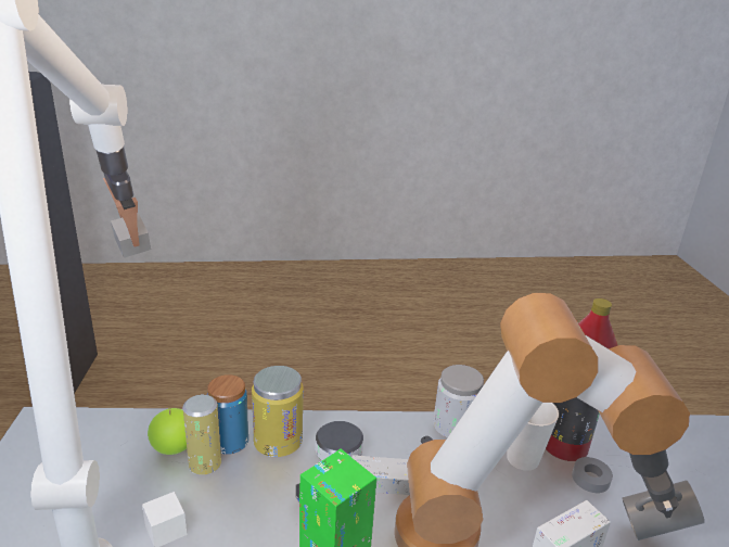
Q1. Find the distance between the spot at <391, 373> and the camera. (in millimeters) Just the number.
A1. 2834

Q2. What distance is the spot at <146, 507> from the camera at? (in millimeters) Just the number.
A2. 950

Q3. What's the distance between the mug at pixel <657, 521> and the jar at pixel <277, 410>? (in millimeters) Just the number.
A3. 625

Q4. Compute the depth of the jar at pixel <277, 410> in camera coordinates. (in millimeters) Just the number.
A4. 1060

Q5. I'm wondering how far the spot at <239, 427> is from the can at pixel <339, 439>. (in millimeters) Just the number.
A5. 173

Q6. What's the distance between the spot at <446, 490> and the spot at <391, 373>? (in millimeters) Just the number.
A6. 1969

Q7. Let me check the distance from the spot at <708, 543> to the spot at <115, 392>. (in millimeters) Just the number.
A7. 2282

